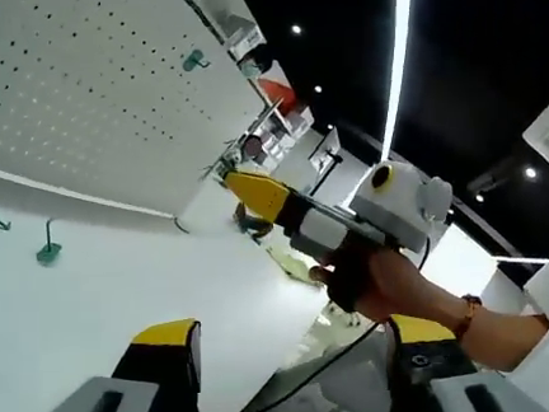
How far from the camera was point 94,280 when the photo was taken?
282 millimetres

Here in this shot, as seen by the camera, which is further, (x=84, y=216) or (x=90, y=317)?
(x=84, y=216)

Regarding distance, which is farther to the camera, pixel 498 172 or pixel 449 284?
pixel 449 284

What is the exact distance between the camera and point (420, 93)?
9.067 ft

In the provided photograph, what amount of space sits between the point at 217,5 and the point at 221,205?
9.154 feet

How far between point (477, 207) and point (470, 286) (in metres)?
1.682

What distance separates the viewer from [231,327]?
420 mm

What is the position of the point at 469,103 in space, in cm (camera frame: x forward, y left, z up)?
(225.2, -216.1, 112.6)

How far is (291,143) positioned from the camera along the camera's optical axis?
199.21 inches

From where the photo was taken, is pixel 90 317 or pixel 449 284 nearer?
pixel 90 317

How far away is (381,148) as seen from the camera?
473.3 centimetres

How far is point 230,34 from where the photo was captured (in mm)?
2545

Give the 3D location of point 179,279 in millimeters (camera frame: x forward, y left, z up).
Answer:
(442, 167, -129)

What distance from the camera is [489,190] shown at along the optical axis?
10.566 ft

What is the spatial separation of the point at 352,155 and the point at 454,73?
3.496m

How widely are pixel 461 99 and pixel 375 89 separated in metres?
1.367

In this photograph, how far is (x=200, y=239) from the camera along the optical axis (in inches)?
26.30

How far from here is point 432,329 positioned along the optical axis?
3.29 inches

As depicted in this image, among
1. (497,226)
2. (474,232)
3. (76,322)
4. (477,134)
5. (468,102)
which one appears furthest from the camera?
(474,232)

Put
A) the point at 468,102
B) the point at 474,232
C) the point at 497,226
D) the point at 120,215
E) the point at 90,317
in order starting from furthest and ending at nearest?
the point at 474,232, the point at 497,226, the point at 468,102, the point at 120,215, the point at 90,317

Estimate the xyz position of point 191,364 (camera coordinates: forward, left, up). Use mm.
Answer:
(76, 28, -53)

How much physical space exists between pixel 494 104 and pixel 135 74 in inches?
121.98

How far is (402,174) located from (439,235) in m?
5.804
